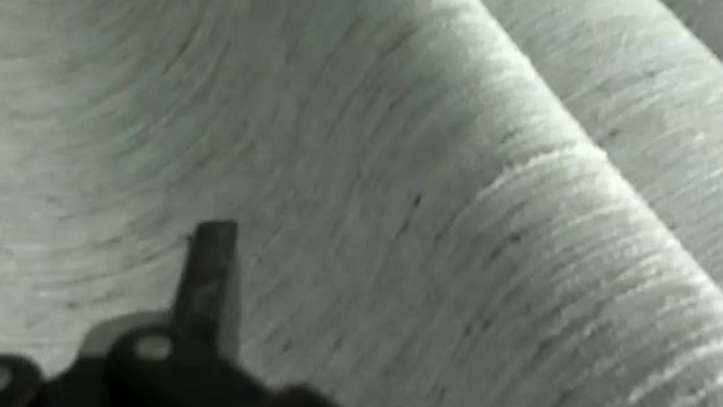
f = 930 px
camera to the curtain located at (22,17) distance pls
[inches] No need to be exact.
13 in.
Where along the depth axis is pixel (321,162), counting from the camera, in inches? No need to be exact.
10 in.
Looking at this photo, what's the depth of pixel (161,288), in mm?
281 mm.
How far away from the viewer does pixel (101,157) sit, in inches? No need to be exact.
12 in.
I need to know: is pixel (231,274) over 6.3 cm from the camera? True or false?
True.
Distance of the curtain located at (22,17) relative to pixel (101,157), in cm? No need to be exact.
8 cm.
